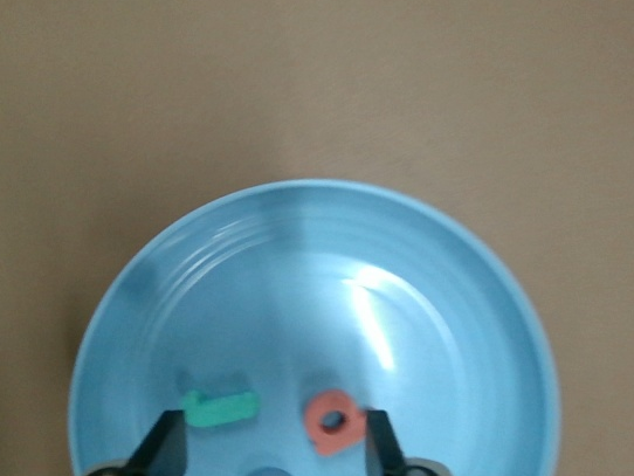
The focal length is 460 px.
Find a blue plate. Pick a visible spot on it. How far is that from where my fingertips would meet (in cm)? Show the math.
Where the fingertips would meet: pixel (274, 430), depth ≈ 16.4 cm
Blue plate: pixel (290, 291), depth ≈ 20.1 cm
Ahead = object depth - fingertip depth = 20.1 - 16.4 = 3.7 cm
Right of the fingertips ≈ 0.5 cm
Down from the fingertips ≈ -4.8 cm
Distance = sqrt(ahead^2 + right^2 + down^2) = sqrt(3.7^2 + 0.5^2 + (-4.8)^2) = 6.1 cm
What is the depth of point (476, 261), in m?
0.186
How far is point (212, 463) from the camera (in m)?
0.202
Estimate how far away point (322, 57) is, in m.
0.203
